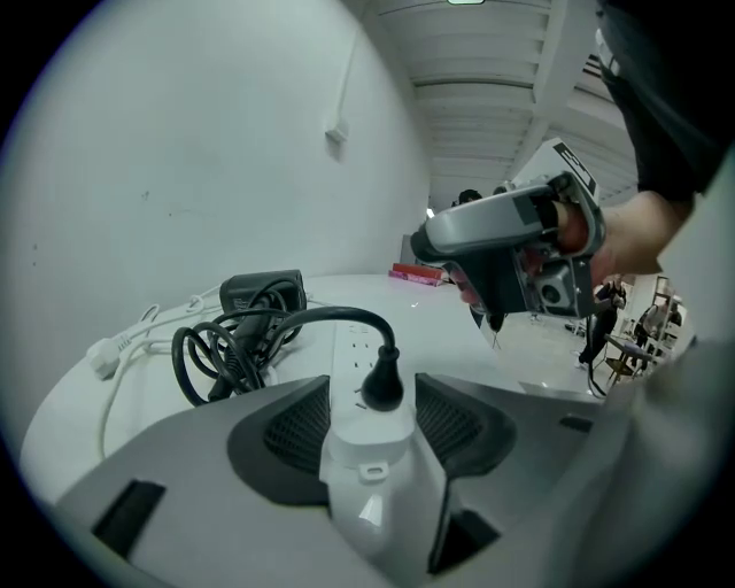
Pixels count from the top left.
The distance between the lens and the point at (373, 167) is 81.2 centimetres.
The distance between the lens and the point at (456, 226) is 9.0 centimetres.
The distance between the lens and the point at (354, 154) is 65.3 centimetres.
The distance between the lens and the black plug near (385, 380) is 9.0 centimetres.
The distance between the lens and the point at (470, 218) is 8.7 centimetres.
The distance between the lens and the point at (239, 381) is 9.1 centimetres.
